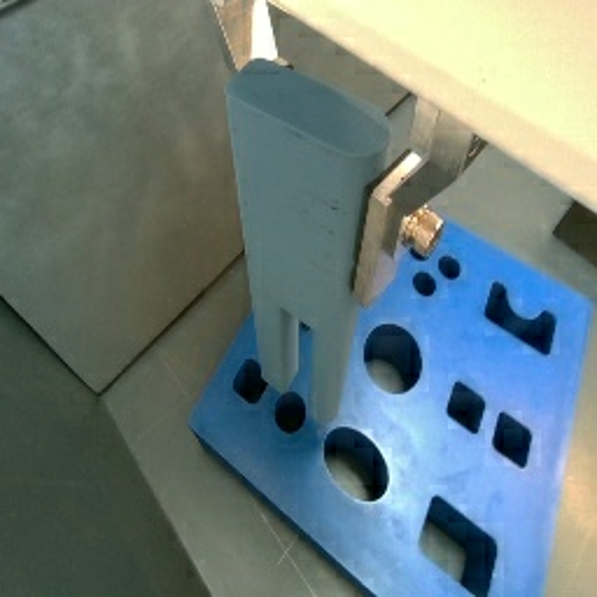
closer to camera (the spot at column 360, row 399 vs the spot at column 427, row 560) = the spot at column 427, row 560
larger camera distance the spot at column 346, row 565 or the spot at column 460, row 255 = the spot at column 460, row 255
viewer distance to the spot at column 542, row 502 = 23 centimeters
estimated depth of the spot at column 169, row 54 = 31 centimeters
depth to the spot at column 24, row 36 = 26 centimeters
